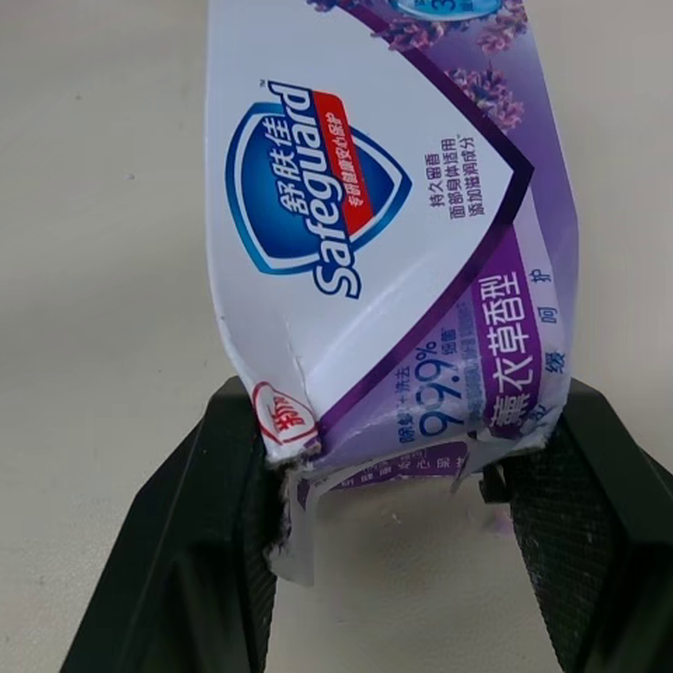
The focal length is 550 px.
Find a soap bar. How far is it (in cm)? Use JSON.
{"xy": [390, 213], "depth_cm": 8.1}
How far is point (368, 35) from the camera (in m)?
0.094
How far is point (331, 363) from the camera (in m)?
0.072
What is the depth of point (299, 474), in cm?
7.2
